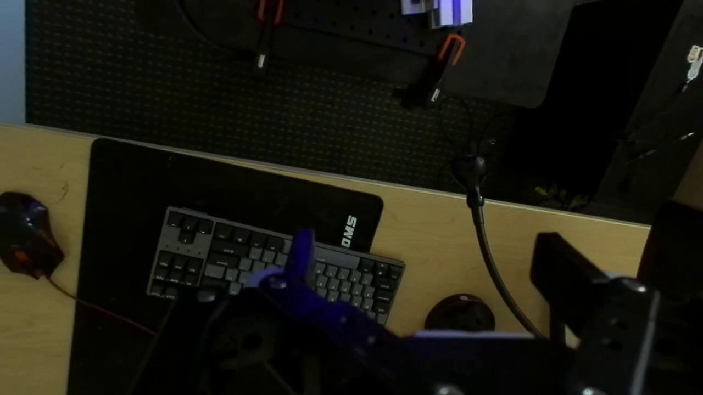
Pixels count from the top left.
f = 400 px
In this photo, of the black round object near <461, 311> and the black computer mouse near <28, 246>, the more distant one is the black round object.
